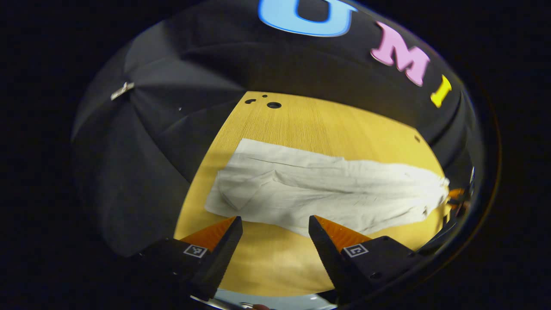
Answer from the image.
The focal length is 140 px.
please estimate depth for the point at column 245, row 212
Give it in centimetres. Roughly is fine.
20 centimetres
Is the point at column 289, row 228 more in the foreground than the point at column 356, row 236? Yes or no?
no
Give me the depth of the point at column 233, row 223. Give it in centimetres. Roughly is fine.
11 centimetres
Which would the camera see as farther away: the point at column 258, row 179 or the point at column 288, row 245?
the point at column 258, row 179
